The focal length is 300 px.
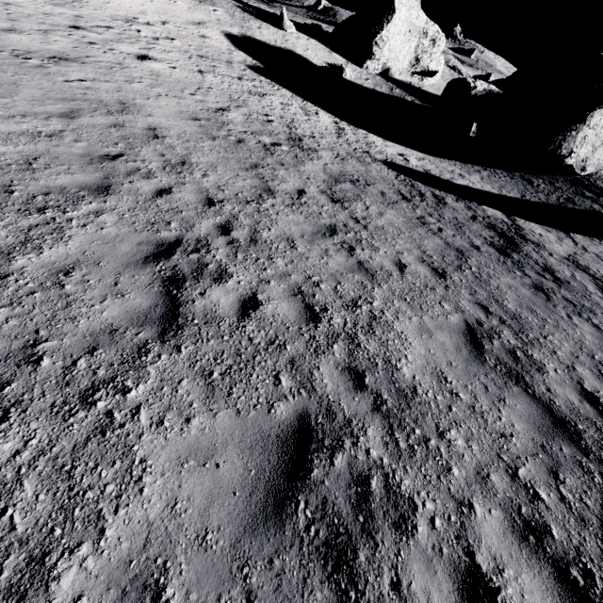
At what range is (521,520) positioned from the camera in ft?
10.5

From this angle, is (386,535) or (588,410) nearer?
(386,535)

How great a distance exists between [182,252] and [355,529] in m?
4.83

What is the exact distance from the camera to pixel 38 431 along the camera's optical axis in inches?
111

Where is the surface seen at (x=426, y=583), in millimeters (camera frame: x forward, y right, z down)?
(2615, 1083, 2448)

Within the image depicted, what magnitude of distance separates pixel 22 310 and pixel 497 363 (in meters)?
7.09

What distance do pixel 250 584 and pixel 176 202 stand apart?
6.74 metres

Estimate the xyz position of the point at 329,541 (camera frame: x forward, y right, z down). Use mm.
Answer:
(2699, 249, 2147)

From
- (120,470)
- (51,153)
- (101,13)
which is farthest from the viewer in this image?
(101,13)

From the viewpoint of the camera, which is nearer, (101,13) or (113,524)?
(113,524)

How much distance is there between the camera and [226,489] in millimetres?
2832

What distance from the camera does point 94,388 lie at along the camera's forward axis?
3254 millimetres

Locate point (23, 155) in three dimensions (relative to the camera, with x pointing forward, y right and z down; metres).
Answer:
(6.47, -5.97, -3.12)

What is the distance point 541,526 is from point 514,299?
540 cm

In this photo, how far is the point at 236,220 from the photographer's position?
683 cm

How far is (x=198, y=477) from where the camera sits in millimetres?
2854

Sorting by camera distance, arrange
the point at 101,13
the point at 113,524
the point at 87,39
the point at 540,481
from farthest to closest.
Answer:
the point at 101,13 > the point at 87,39 > the point at 540,481 > the point at 113,524

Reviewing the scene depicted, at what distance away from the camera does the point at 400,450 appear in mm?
3502

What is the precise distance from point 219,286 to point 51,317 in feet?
7.21

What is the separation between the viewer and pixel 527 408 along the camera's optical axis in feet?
14.8

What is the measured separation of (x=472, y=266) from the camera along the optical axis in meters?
8.27

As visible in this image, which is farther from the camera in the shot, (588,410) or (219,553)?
(588,410)

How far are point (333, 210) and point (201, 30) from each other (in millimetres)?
23525
